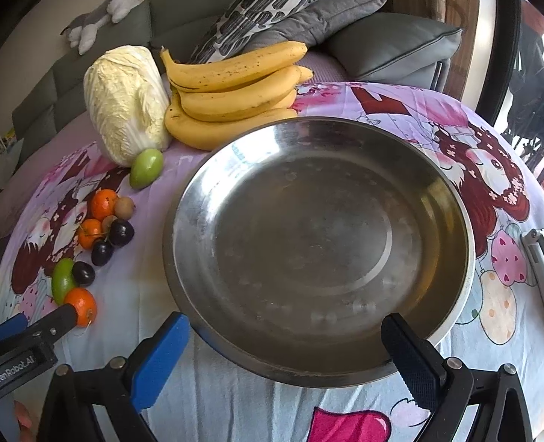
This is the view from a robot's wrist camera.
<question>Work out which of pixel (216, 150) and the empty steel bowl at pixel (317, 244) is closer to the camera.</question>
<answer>empty steel bowl at pixel (317, 244)</answer>
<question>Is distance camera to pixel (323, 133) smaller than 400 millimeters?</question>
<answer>yes</answer>
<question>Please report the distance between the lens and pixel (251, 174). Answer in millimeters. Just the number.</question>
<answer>224</answer>
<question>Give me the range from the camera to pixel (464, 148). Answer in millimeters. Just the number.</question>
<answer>221</answer>
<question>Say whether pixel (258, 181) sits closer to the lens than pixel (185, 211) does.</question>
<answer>no</answer>
